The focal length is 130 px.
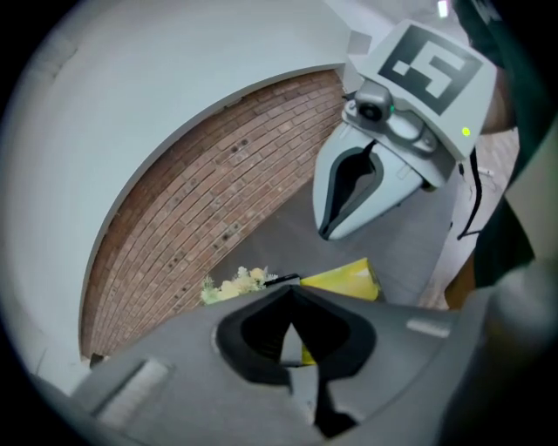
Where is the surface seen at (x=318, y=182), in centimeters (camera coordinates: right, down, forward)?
(3.8, -4.1, 13.2)

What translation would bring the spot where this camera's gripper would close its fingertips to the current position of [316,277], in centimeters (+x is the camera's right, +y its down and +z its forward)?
(8.1, 9.0, 20.6)

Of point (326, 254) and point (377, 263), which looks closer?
point (377, 263)

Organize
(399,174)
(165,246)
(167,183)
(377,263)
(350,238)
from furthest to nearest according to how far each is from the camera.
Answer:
(165,246) > (167,183) > (350,238) > (377,263) > (399,174)

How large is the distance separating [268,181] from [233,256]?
520 mm

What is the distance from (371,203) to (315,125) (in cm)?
101.2

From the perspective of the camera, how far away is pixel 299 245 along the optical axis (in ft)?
1.68

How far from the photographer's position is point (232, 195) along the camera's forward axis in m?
0.75

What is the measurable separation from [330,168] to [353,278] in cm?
29.4

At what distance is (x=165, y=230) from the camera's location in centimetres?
64.0

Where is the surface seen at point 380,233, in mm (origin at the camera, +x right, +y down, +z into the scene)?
(289, 36, 334)

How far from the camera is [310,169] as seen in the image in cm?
91.0

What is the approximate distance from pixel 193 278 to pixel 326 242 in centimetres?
91.1

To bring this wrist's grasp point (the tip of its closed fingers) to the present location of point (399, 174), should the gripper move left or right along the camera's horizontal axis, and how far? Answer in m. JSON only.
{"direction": "right", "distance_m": 0.086}

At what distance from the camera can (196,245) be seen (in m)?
0.74

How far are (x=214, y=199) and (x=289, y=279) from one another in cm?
63.8

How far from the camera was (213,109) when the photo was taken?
0.50 m

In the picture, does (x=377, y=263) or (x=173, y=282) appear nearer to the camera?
(x=377, y=263)

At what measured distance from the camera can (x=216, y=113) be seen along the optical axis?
0.57m

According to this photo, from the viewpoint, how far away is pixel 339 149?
113 mm

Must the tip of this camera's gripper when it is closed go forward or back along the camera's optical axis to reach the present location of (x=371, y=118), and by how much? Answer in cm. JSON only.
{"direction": "back", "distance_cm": 3.0}

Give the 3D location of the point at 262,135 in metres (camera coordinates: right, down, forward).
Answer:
(-0.119, -0.528, 0.715)

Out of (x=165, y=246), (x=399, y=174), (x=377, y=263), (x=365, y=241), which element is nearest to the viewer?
(x=399, y=174)

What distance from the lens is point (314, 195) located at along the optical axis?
0.449 ft

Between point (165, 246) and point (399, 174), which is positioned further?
point (165, 246)

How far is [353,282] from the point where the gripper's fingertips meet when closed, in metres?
0.26

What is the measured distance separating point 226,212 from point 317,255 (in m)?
0.60
